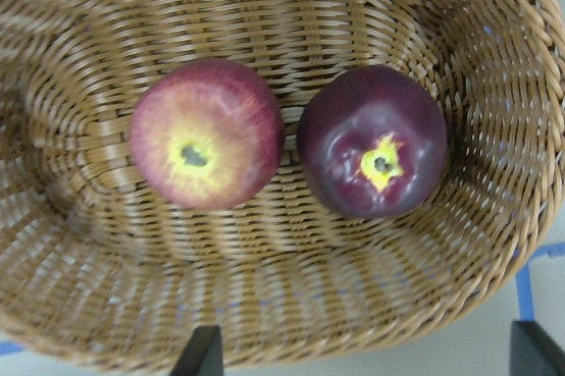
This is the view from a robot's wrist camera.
the basket distance from lens (inches) ... 11.6
the red apple at column 207, row 126 width across (inches) ... 2.9
the maroon apple at column 372, row 129 - width (inches) ... 2.8
